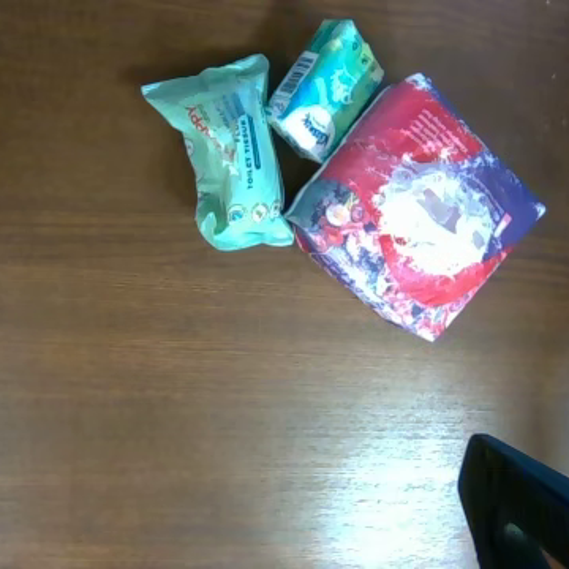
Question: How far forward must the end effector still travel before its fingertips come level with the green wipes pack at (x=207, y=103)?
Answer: Close to 10.2 inches.

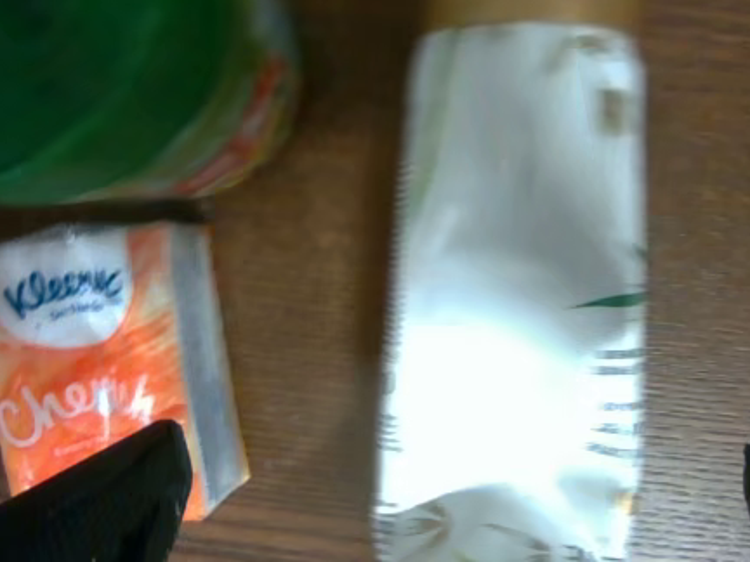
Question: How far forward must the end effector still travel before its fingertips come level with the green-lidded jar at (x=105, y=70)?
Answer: Close to 0.5 inches.

